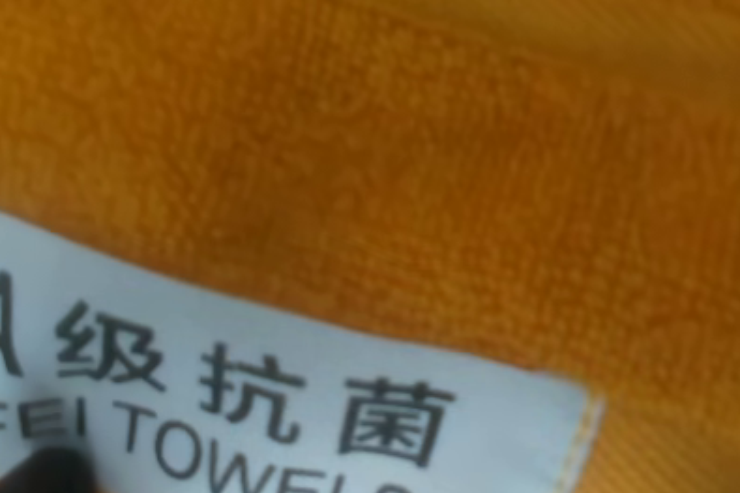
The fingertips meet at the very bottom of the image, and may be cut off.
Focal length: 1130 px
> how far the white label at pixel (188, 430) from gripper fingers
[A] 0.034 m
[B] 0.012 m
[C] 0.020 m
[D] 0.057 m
A
